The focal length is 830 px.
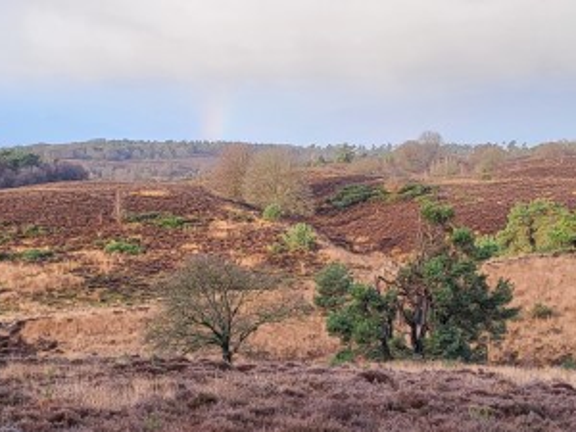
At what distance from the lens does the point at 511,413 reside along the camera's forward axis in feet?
51.2

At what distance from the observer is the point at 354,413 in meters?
15.0

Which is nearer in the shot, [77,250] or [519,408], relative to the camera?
[519,408]

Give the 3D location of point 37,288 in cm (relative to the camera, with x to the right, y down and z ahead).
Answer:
(-1879, 547, 6174)

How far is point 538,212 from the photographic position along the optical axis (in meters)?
60.3

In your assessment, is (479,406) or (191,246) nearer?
(479,406)

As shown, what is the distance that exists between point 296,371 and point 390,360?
6049mm

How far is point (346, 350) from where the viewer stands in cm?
3055

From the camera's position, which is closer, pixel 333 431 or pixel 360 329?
pixel 333 431

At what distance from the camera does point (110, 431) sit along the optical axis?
41.6 ft

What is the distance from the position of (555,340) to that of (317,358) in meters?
9.94

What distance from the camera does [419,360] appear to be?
27519 millimetres

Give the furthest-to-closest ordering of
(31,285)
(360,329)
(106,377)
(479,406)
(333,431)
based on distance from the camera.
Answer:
(31,285)
(360,329)
(106,377)
(479,406)
(333,431)

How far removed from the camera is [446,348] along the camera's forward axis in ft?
91.8

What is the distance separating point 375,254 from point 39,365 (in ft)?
169

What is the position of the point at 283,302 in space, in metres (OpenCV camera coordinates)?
(-0.21, 3.39, 32.77)

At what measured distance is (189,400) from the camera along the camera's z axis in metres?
16.0

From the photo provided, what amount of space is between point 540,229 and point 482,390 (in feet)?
142

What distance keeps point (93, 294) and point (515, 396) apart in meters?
46.9

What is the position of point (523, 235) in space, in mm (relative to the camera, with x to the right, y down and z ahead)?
(16616, 1364, 60005)

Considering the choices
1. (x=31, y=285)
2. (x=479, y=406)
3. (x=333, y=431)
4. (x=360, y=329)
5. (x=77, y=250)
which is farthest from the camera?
(x=77, y=250)

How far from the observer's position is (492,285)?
4415 centimetres

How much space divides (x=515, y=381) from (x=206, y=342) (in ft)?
37.2
